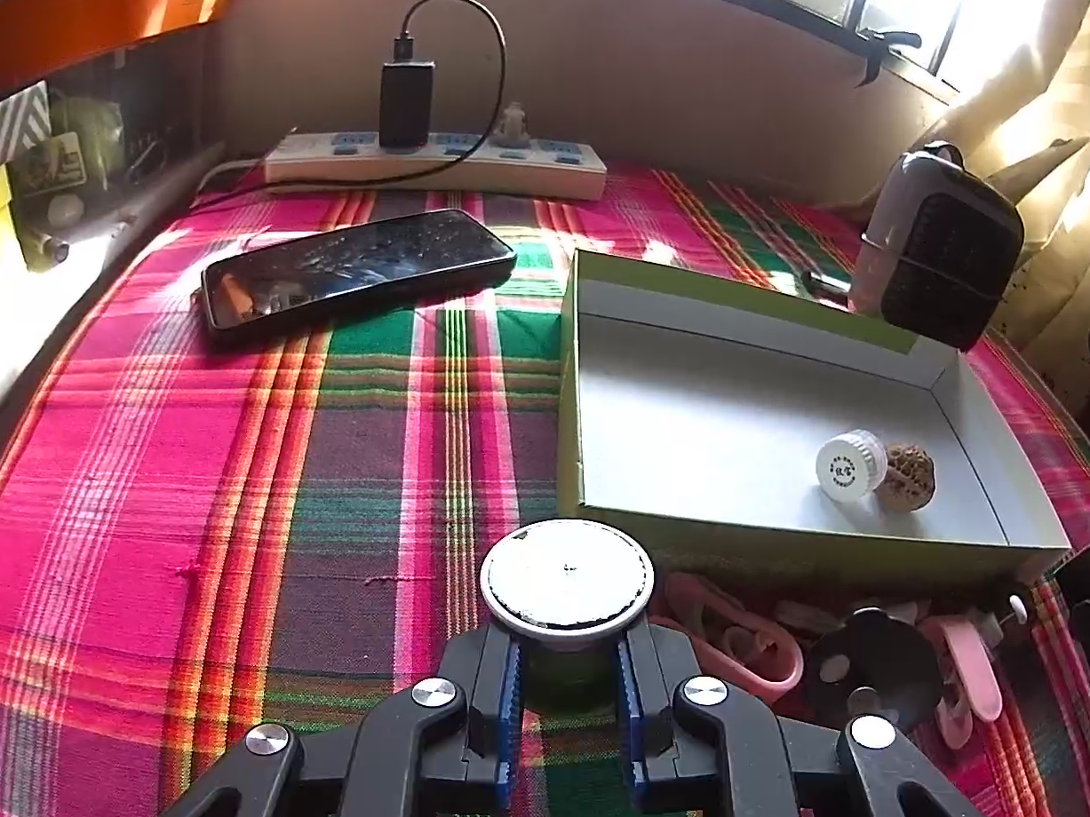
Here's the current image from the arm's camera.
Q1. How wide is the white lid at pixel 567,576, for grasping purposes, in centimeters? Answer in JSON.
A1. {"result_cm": 3}

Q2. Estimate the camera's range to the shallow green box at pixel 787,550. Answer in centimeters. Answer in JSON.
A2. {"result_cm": 15}

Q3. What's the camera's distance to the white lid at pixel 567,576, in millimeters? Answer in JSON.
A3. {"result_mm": 106}

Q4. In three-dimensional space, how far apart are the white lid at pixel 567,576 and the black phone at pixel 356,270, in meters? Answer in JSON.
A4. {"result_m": 0.21}

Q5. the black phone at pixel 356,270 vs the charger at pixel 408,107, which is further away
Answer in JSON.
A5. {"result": "charger"}

